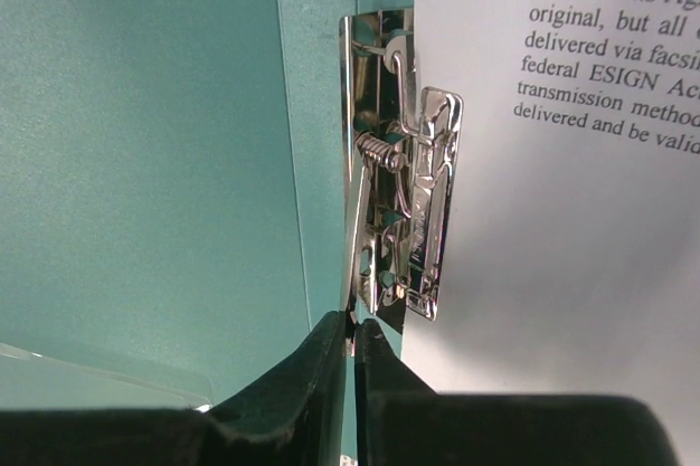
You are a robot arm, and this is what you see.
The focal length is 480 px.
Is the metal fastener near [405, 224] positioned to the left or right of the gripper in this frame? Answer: right
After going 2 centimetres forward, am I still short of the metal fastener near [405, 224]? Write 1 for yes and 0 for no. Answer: 0
